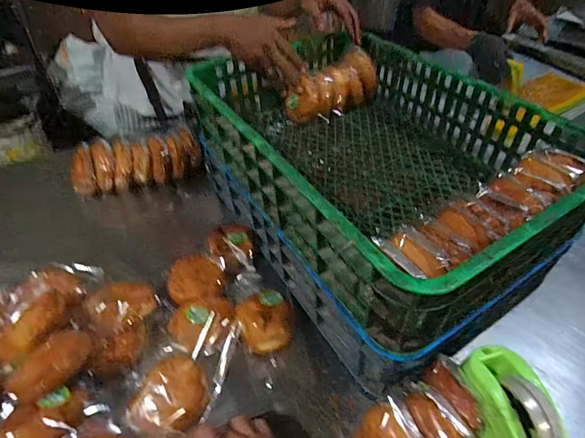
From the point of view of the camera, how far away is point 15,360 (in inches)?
19.33

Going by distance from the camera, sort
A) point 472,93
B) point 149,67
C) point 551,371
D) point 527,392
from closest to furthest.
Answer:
1. point 527,392
2. point 551,371
3. point 472,93
4. point 149,67

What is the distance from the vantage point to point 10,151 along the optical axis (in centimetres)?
237.0

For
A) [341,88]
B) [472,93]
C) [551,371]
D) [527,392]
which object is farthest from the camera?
[341,88]

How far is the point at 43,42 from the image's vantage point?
232.0 centimetres

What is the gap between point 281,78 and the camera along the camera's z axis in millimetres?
774

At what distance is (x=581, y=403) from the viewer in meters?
0.49

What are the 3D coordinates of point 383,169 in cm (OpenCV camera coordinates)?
(17.4, -9.5, 69.0)

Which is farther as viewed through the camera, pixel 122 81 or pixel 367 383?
pixel 122 81

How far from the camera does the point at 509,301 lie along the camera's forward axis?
0.57 meters

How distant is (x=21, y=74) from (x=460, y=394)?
9.239ft

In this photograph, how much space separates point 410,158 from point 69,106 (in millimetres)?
2525

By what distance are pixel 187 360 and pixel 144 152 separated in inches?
20.71

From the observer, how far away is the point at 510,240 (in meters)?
0.35

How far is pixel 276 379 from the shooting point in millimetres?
533

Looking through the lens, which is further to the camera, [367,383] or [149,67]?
[149,67]

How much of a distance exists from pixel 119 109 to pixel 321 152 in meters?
0.74

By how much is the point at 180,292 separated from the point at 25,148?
2358mm

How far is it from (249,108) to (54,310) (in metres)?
0.54

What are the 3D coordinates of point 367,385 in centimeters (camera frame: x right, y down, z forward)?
(10.9, 23.9, 52.0)

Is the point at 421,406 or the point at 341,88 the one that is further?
the point at 341,88

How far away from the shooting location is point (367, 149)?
0.74 metres

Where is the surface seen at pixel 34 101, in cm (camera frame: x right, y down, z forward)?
(-159.0, -72.9, 238.2)
